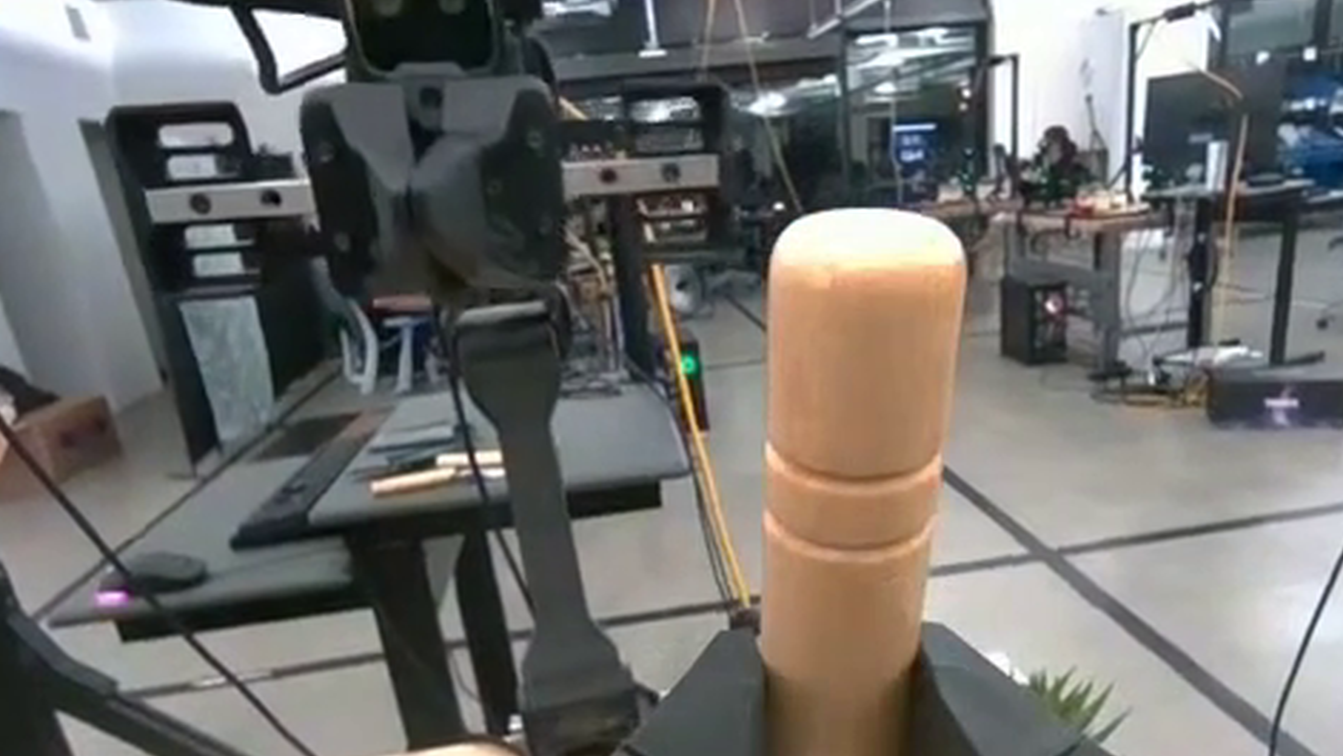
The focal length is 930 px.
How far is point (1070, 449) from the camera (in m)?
4.08
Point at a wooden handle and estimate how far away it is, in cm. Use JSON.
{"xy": [868, 266], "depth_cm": 7.3}
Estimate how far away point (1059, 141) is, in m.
5.47
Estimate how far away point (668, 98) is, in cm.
31.1
